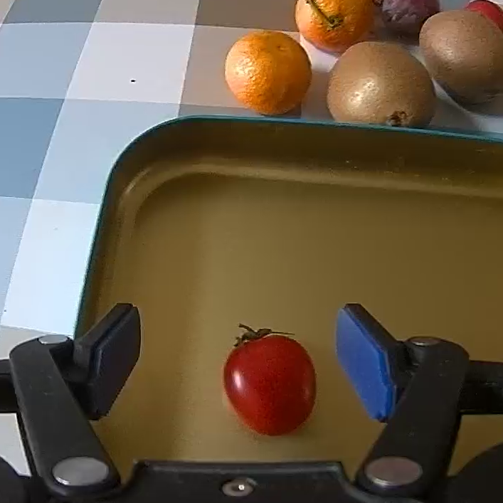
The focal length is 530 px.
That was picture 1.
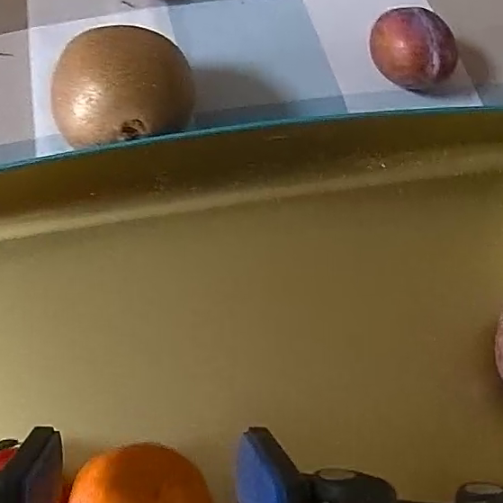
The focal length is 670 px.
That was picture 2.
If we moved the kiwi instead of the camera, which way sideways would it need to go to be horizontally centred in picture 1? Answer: left
